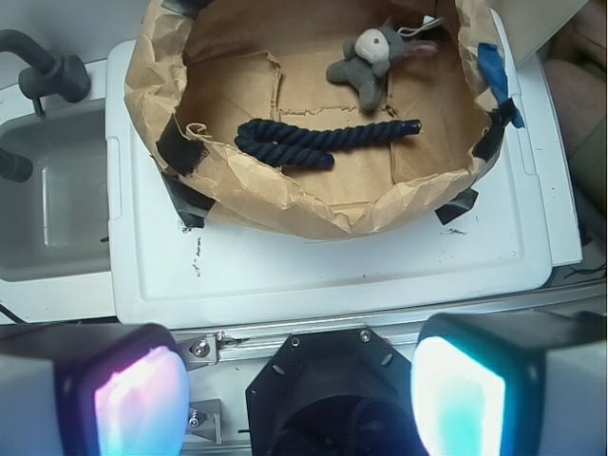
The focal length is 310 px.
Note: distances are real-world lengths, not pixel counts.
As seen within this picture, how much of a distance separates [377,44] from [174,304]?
0.28 m

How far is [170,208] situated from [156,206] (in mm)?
14

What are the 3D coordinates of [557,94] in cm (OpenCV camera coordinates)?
(38.1, -19.6, 40.3)

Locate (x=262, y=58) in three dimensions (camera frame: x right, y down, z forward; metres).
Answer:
(-0.025, -0.167, 0.295)

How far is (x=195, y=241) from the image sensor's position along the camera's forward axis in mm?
286

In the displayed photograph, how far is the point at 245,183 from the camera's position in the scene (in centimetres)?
17.2

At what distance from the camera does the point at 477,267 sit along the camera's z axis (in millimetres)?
275

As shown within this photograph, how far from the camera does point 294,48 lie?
298mm

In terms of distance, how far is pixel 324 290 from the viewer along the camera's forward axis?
0.28 metres

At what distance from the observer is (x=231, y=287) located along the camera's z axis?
0.28m

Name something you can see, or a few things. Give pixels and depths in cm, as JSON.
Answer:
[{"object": "white lid", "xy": [313, 275], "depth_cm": 27.9}, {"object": "basket", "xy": [286, 203], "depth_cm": 16.9}, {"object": "gray animal", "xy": [370, 59], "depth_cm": 25.4}, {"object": "sink", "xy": [47, 203], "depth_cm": 34.4}]

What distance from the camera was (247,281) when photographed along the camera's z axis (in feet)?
0.92

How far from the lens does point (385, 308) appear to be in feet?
0.90

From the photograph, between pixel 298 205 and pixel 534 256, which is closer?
pixel 298 205

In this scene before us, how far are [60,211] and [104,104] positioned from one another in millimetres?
130

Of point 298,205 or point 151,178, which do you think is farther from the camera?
point 151,178

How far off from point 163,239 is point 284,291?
0.12 metres
